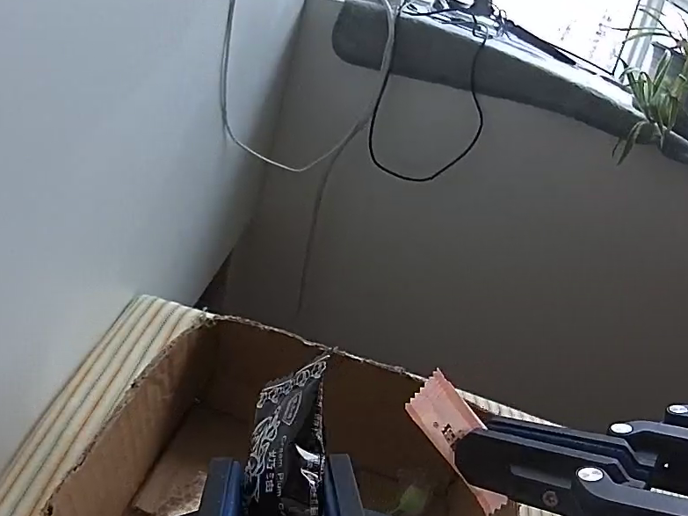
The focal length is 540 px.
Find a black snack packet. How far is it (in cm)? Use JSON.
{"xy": [278, 496], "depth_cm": 10.7}
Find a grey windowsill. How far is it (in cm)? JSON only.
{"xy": [433, 52], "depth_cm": 56.1}
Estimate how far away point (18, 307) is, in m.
0.226
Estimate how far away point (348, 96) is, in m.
0.612
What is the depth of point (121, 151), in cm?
28.1
